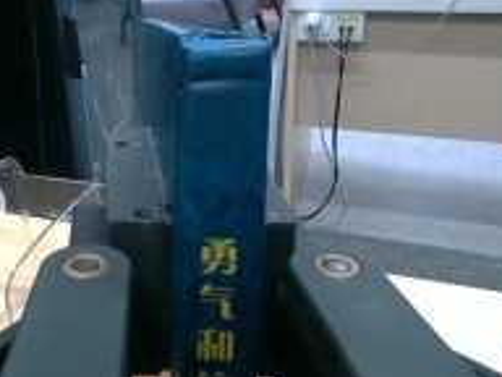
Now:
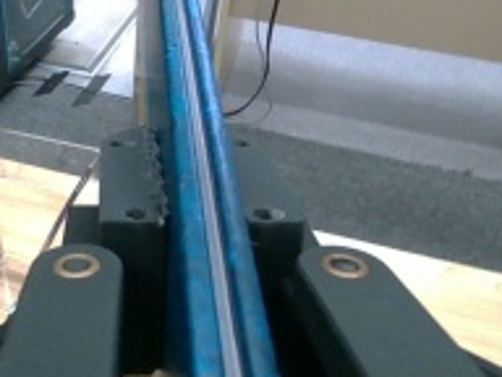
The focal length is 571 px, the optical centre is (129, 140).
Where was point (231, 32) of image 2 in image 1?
[299, 142]
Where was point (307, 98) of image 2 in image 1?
[383, 200]
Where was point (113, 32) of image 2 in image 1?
hidden
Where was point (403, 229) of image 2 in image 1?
hidden
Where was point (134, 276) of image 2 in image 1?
on the gripper
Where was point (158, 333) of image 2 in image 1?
on the gripper
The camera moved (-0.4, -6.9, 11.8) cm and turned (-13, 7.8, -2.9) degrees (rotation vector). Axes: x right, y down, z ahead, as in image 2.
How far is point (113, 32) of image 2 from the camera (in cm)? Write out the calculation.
Match in image 1: hidden, so can't triangulate
Depth ≈ 217.5 cm
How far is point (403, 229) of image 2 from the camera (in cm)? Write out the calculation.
Match in image 1: hidden, so can't triangulate
Depth ≈ 141.1 cm
